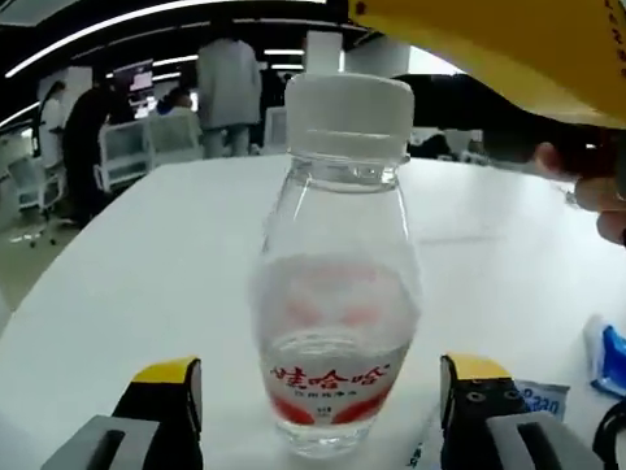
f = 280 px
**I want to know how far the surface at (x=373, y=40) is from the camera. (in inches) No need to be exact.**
Around 172 inches

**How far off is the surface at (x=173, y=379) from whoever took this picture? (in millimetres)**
Around 82 millimetres

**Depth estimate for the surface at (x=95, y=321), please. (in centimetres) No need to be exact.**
Around 20 centimetres

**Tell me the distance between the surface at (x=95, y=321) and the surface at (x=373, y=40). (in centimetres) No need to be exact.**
Around 590 centimetres

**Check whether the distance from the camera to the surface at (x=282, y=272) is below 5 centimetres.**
No

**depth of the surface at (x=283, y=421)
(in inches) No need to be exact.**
Around 4 inches

